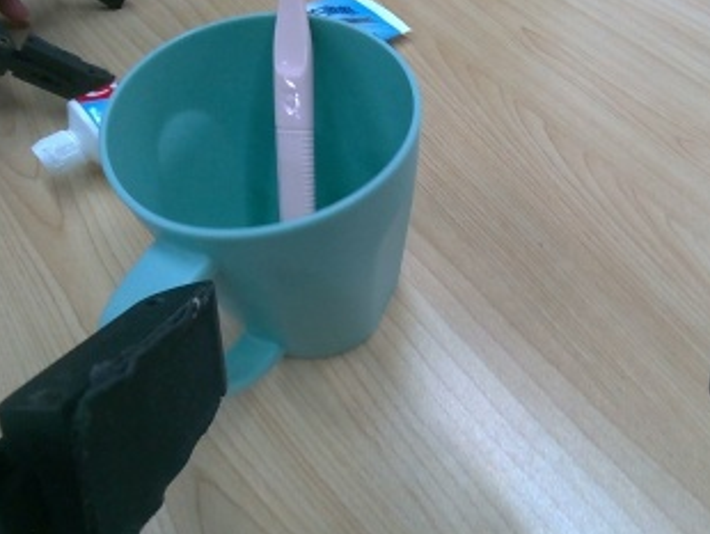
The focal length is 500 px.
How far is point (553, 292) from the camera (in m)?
0.223
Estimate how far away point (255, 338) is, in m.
0.182
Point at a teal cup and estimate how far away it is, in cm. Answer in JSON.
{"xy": [303, 273], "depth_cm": 13.7}
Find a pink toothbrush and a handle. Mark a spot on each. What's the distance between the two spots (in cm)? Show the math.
Pink toothbrush: at (294, 42), depth ≈ 15.6 cm
Handle: at (172, 267), depth ≈ 12.0 cm
Offset across the image ≈ 7.3 cm
Depth offset = 15.6 − 12.0 = 3.6 cm
Distance = √(offset across the image² + depth offset²) = √(7.3² + 3.6²) = 8.1 cm
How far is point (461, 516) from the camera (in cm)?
17.5
